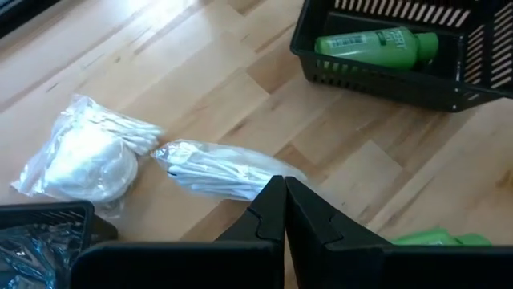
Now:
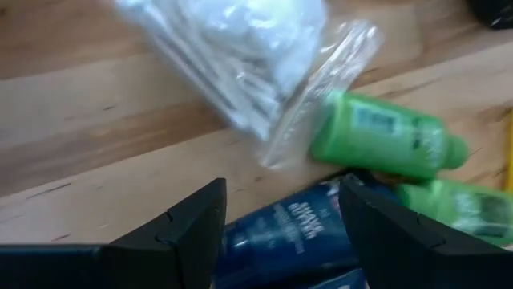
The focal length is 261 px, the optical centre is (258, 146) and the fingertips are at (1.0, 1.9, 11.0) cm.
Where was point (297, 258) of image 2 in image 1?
out of view
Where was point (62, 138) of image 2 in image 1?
out of view
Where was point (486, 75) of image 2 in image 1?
[481, 144]
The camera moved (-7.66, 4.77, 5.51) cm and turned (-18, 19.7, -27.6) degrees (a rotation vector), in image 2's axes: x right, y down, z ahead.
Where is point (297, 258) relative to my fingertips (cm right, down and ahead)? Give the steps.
Match in image 1: out of view, so can't triangulate
Depth ≈ 11.3 cm
Right of the camera = (x - centre x) * depth / focal length = (297 - 258) * 11.3 / 261 = 1.7 cm
Down from the camera = (y - centre y) * depth / focal length = (258 - 146) * 11.3 / 261 = 4.8 cm
Offset = (right, down, depth) - fingertips = (1.7, 4.8, 11.3) - (1.0, 1.9, 11.0) = (0.7, 2.9, 0.3) cm
If I closed now, would that point be between the fingertips? no
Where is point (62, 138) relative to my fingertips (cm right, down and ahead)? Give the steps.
Match in image 1: out of view, so can't triangulate
Depth ≈ 10.7 cm
Right of the camera ≈ -8.2 cm
Down from the camera ≈ -0.3 cm
Offset = (right, down, depth) - fingertips = (-8.2, -0.3, 10.7) - (1.0, 1.9, 11.0) = (-9.2, -2.2, -0.3) cm
If I closed now, would that point be between the fingertips? no
